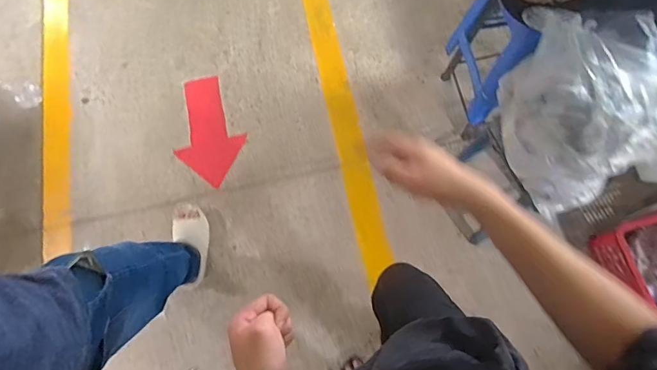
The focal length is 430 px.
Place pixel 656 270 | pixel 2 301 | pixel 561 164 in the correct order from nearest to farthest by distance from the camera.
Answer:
pixel 2 301, pixel 561 164, pixel 656 270

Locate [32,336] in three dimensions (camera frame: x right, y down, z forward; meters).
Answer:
(-0.339, 0.174, 0.507)

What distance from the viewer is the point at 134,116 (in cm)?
179.3

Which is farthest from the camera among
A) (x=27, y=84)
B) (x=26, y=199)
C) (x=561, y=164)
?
(x=27, y=84)

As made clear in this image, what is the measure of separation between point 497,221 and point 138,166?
1.535 m

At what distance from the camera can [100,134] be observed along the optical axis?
69.90 inches

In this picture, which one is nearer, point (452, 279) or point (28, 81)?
point (452, 279)

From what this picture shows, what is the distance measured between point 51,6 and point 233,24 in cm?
88.8

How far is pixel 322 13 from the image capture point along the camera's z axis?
189.6 centimetres

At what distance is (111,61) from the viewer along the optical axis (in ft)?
6.223

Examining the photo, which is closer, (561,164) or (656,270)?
(561,164)

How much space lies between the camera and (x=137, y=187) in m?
1.679

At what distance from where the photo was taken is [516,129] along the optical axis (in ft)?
3.158

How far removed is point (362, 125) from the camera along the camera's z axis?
5.662 feet

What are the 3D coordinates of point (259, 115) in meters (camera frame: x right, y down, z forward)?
(-0.278, -0.281, 1.757)

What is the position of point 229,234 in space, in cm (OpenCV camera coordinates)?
(-36.2, 18.1, 160.6)

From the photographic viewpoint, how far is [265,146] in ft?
5.614

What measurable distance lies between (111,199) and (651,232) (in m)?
1.964

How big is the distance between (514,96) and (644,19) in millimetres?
292

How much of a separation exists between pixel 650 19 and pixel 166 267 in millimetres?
1228

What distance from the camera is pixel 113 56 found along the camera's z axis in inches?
74.69

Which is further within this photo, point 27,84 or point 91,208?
point 27,84

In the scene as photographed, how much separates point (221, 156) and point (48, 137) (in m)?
0.732
